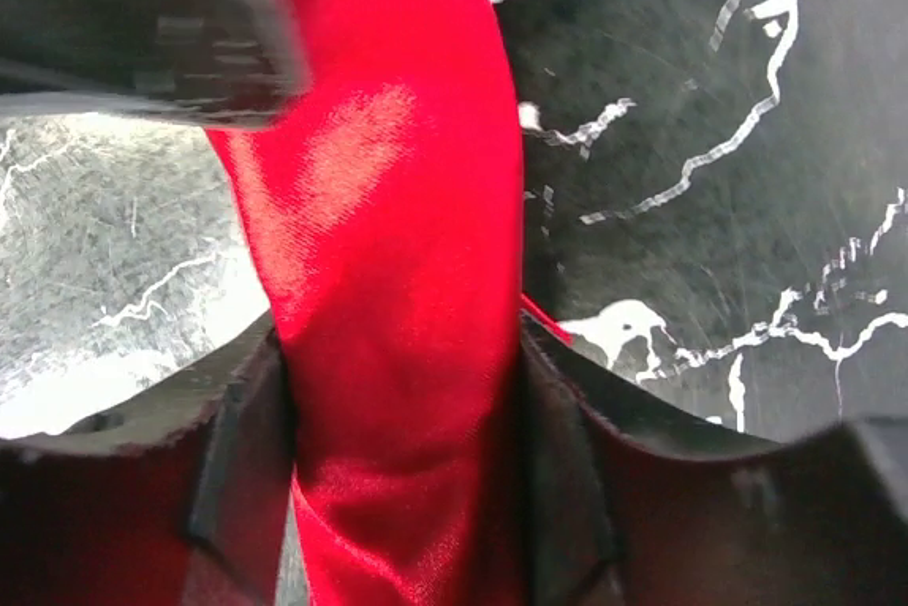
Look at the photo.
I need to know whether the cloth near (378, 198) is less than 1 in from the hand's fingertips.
no
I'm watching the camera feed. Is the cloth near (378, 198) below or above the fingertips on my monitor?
above
